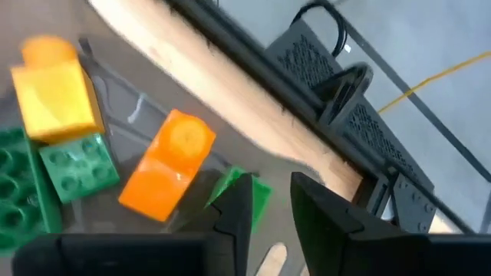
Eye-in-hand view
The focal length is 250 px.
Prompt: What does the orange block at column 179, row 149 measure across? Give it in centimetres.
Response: 3.0 centimetres

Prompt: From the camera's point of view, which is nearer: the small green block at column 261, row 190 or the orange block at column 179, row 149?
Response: the orange block

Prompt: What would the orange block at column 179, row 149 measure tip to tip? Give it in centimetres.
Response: 6.6 centimetres

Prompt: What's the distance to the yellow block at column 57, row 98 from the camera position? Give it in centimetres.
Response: 13.2 centimetres

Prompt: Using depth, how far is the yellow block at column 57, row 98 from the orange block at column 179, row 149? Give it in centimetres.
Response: 7.2 centimetres

